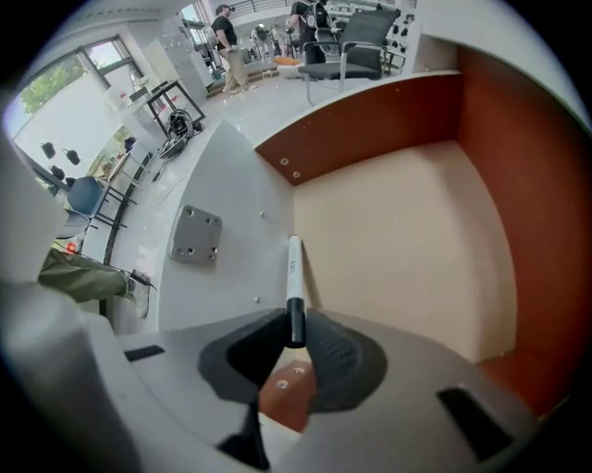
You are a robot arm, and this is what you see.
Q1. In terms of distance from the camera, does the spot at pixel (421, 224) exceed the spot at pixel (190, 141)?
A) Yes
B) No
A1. B

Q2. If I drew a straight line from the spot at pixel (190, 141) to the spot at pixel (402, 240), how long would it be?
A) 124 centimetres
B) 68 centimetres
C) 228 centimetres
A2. C

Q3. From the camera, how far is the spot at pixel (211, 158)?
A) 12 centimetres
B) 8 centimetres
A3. A

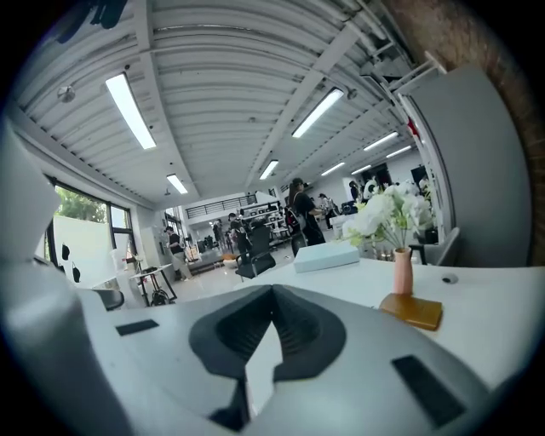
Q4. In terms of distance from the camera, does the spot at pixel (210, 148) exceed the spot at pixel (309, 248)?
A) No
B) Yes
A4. B

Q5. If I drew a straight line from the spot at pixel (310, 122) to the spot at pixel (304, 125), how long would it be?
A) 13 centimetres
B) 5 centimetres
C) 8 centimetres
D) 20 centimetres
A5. A

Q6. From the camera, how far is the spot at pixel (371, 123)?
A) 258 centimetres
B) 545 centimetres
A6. A

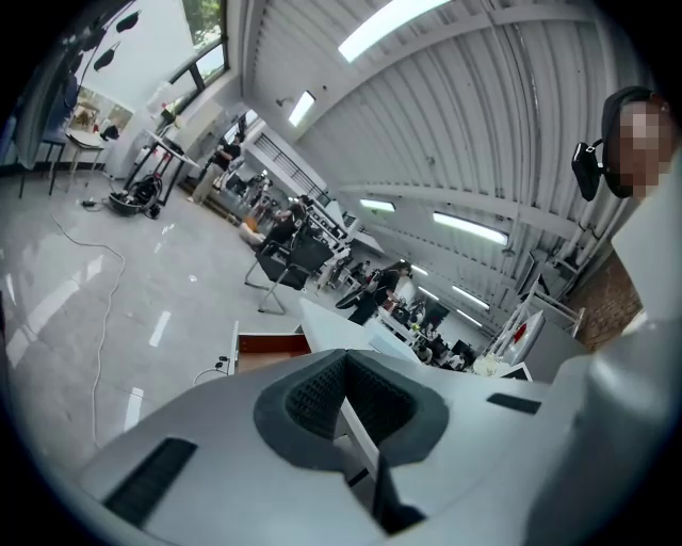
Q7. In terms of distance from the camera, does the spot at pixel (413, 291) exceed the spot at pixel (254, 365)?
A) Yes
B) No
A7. A

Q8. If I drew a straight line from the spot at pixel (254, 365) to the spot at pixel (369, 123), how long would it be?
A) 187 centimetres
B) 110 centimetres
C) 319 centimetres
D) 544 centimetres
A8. C

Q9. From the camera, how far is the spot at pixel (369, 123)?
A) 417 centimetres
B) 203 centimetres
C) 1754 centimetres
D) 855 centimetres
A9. B

